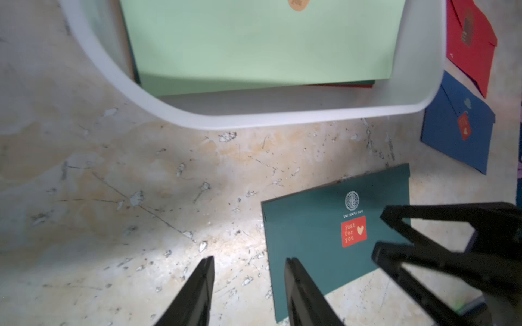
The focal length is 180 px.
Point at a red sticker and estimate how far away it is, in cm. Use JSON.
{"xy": [354, 226], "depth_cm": 20.8}
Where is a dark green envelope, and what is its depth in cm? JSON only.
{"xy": [303, 218], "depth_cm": 18.0}
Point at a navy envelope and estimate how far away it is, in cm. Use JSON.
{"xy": [459, 118], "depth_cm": 29.4}
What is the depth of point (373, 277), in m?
0.224
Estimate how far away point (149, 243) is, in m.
0.130
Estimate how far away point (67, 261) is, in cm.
11.3
